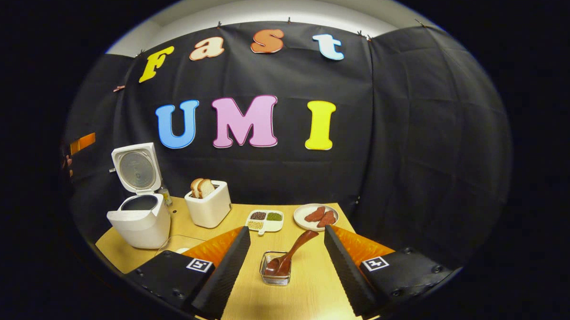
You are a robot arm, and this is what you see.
between point 197,222 and point 347,65 which is further from camera -> point 347,65
Point 305,225 or point 371,125: which one is nearer the camera? -> point 305,225
Compare point 261,63 with point 338,186: which one is closer to the camera? -> point 261,63
I want to know how far point 338,186 is from point 203,158. Use inches. Round it. -> approx. 33 inches
dist point 371,125 to point 197,222, in inches? Round it. -> approx. 45 inches
distance from camera to point 203,158, in inches? Round it. -> approx. 32 inches
